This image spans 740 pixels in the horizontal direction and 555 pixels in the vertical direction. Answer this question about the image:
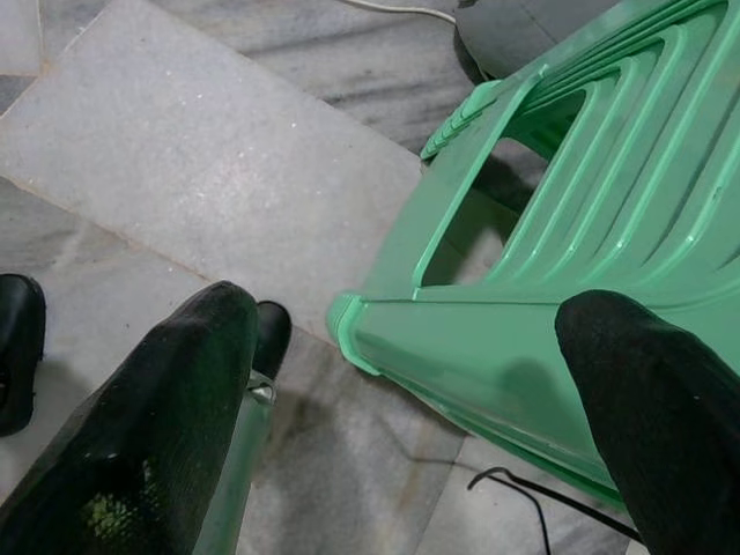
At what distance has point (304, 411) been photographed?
65.0 cm

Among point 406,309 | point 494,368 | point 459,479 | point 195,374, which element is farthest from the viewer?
point 459,479

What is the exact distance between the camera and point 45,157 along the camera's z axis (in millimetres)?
603

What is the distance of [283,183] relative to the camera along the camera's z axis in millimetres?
649

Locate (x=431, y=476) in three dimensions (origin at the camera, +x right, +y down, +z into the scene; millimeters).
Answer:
(89, 297, 682)

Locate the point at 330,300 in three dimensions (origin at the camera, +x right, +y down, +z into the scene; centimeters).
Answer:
(-5.6, 3.8, 65.5)

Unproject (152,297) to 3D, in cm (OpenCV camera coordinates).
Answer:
(-28.7, 3.3, 61.9)

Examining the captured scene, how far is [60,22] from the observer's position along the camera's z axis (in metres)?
0.610

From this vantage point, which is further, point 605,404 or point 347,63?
point 347,63

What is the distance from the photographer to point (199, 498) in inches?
2.89

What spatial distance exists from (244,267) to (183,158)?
0.166 metres

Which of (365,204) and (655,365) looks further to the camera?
(365,204)

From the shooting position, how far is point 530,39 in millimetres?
562

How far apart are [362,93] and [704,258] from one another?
0.566 m

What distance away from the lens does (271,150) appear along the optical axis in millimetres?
648

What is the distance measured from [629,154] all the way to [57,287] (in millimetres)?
647

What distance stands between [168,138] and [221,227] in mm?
137

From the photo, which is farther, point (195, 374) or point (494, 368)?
point (494, 368)

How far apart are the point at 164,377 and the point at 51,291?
653mm

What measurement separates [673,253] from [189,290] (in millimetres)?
570

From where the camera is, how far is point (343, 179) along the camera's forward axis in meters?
0.662

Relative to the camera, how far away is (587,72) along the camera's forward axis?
35.9cm

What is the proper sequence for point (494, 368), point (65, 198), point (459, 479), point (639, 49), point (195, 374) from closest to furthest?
point (195, 374) < point (494, 368) < point (639, 49) < point (65, 198) < point (459, 479)
